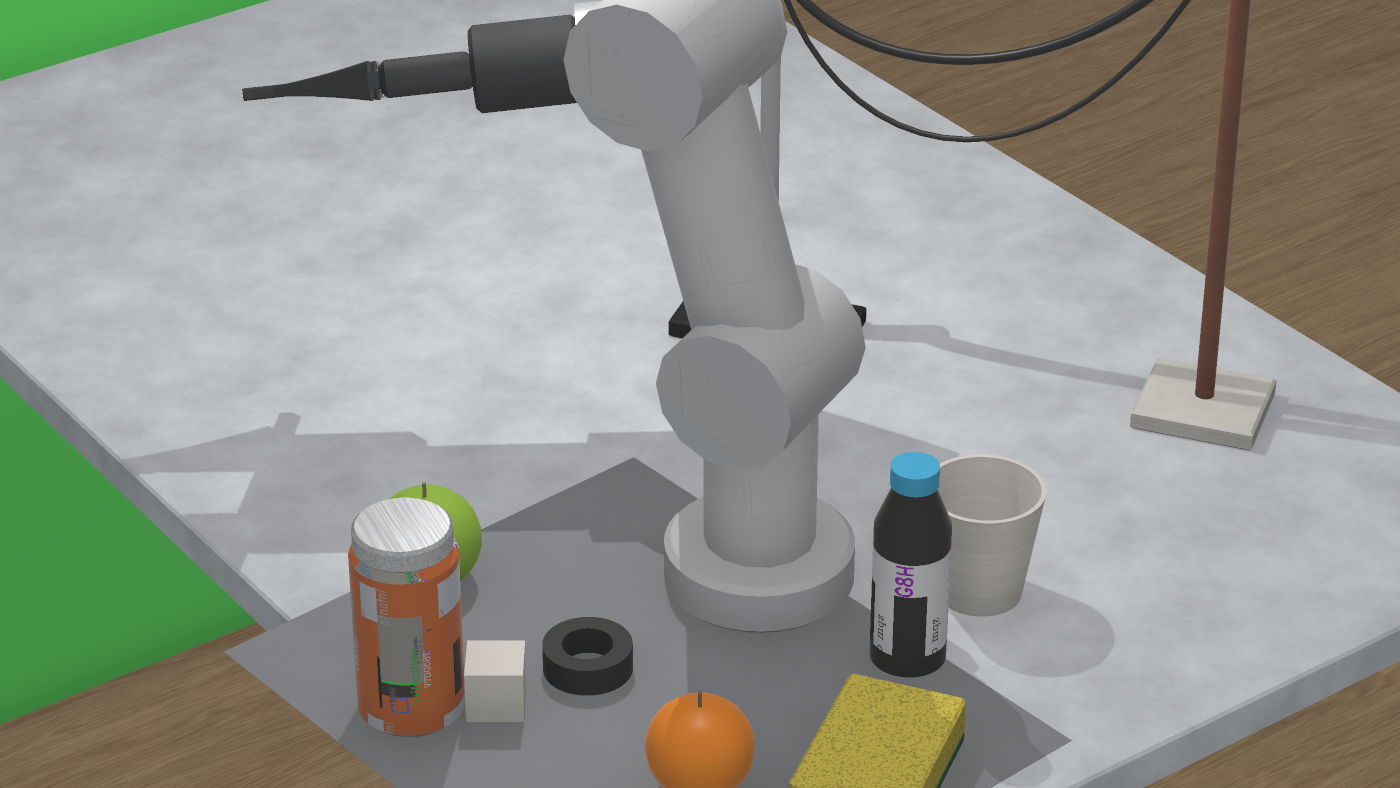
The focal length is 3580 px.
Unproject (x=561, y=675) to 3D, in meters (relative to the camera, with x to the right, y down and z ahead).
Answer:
(-0.085, 0.173, 2.195)

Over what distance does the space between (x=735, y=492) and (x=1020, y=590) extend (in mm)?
197

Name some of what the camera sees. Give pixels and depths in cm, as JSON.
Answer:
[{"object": "bottle", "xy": [911, 571], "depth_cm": 217.0}, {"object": "jar", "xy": [406, 617], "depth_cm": 210.7}]

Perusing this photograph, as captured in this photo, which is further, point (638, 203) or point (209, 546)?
point (638, 203)

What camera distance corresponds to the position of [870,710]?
2134mm

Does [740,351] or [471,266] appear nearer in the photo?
[740,351]

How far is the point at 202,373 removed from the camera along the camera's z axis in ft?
8.234

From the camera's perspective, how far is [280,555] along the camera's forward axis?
2323 mm

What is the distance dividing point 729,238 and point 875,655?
28.2 centimetres

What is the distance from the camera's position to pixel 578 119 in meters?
2.827

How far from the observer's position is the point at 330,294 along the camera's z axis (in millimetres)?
2600

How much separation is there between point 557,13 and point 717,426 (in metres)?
0.876

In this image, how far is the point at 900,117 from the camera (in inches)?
111.43

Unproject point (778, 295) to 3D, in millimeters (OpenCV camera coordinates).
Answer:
(47, -60, 2164)

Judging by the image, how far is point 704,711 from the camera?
2.087 meters

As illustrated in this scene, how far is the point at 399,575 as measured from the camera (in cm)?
209.5

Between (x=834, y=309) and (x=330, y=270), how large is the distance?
21.76 inches

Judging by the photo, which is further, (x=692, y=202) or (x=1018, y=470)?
(x=1018, y=470)
